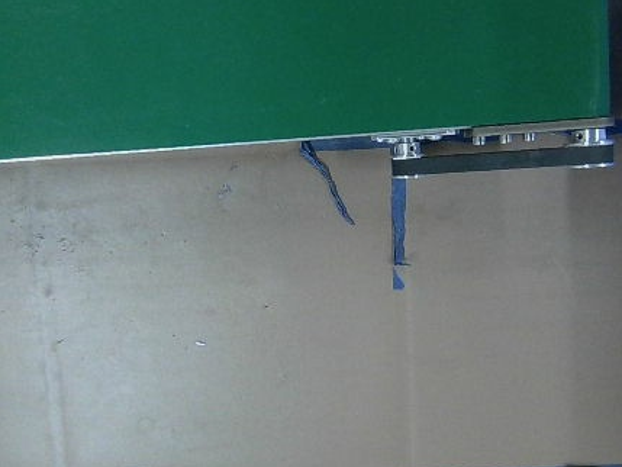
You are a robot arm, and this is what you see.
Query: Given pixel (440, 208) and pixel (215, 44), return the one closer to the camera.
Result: pixel (215, 44)
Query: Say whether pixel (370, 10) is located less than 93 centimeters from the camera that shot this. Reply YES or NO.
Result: YES
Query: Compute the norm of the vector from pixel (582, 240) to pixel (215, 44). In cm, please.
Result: ~27.2 centimeters
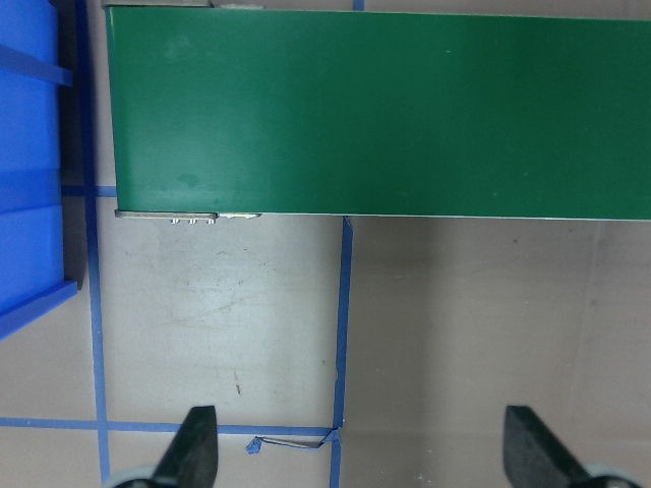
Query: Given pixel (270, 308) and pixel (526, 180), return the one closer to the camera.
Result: pixel (526, 180)
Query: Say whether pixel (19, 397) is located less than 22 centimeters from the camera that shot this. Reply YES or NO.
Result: NO
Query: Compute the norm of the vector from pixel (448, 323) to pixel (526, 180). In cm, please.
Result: ~16.4 centimeters
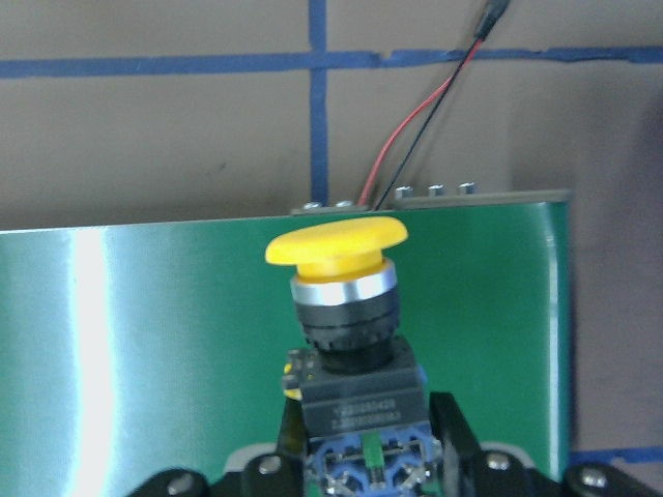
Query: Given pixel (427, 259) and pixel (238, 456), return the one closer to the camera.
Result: pixel (238, 456)
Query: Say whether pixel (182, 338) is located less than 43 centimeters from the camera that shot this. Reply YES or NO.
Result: YES
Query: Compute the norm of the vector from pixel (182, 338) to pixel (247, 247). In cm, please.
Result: ~4.9 centimeters
